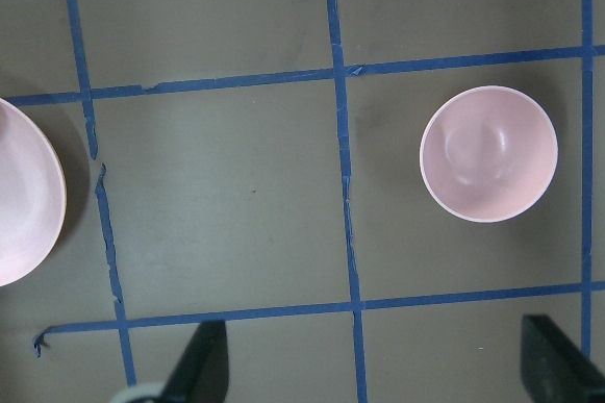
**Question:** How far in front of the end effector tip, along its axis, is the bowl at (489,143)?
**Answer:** 31.2 cm

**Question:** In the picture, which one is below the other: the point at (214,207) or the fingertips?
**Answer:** The fingertips

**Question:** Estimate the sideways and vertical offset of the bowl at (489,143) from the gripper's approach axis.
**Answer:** Right by 13.4 cm; up by 3.7 cm

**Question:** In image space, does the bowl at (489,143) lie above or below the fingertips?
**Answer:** Above

